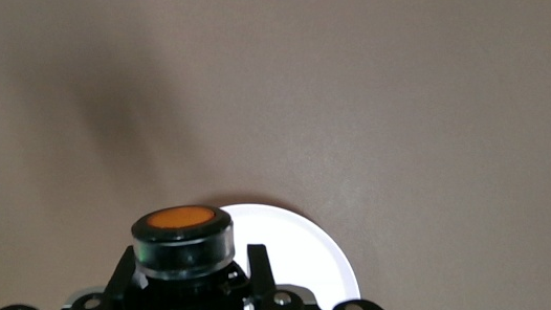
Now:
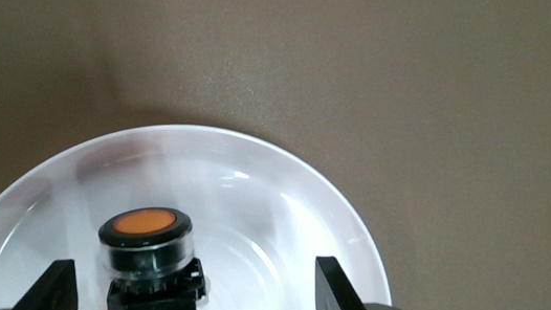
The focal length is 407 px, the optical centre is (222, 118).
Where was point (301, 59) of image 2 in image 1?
[289, 157]
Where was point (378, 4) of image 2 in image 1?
[327, 121]
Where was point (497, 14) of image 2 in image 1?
[399, 111]
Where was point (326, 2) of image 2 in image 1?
[298, 126]
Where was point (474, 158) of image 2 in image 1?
[400, 193]
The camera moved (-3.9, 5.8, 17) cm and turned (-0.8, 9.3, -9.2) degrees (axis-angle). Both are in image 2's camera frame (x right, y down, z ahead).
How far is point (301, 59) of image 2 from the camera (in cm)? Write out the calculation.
Match in image 1: (289, 157)
Lens distortion: small
Without the rotation = (289, 157) rotated by (0.8, -9.3, 9.2) degrees = (216, 156)
Parallax in y = 156 − 59 = 97 px
Pixels from centre = 156 − 118 = 38 px
Depth = (focal length × move down − pixels from centre × move ahead) / parallax = (407 × 5.8 − 38 × 17) / 97 = (2360.6 − 646) / 97 = 1714.6 / 97 = 17.7 cm
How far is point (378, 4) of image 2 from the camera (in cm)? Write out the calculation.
Match in image 1: (327, 121)
Lens distortion: small
Without the rotation = (327, 121) rotated by (0.8, -9.3, 9.2) degrees = (258, 126)
Parallax in y = 126 − 4 = 122 px
Pixels from centre = 126 − 118 = 8 px
Depth = (focal length × move down − pixels from centre × move ahead) / parallax = (407 × 5.8 − 8 × 17) / 122 = (2360.6 − 136) / 122 = 2224.6 / 122 = 18.2 cm
